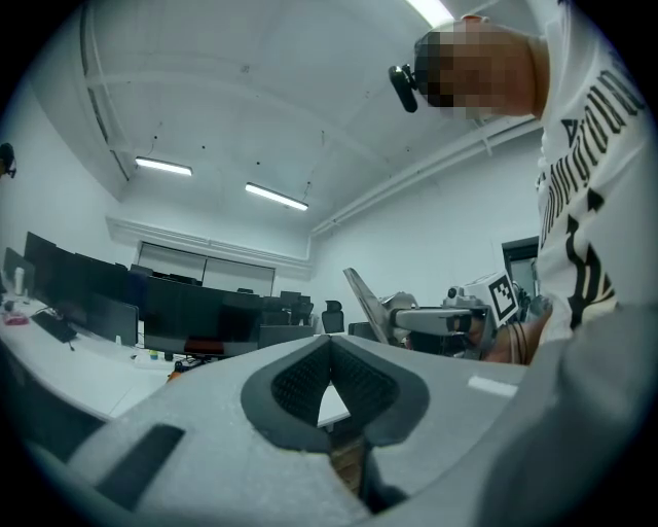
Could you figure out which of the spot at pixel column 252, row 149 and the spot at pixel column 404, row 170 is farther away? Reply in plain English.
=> In this photo, of the spot at pixel column 252, row 149 and the spot at pixel column 404, row 170, the more distant one is the spot at pixel column 252, row 149.
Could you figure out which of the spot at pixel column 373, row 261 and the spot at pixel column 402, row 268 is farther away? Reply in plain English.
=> In this photo, of the spot at pixel column 373, row 261 and the spot at pixel column 402, row 268, the more distant one is the spot at pixel column 373, row 261.
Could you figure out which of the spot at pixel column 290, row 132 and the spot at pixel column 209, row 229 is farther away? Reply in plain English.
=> In this photo, of the spot at pixel column 290, row 132 and the spot at pixel column 209, row 229, the more distant one is the spot at pixel column 209, row 229.
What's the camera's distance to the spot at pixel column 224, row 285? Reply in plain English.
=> The range from the camera to the spot at pixel column 224, row 285 is 3.46 m.
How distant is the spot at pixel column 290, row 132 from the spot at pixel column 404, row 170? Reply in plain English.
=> The segment joining the spot at pixel column 404, row 170 and the spot at pixel column 290, row 132 has a length of 1.82 m.
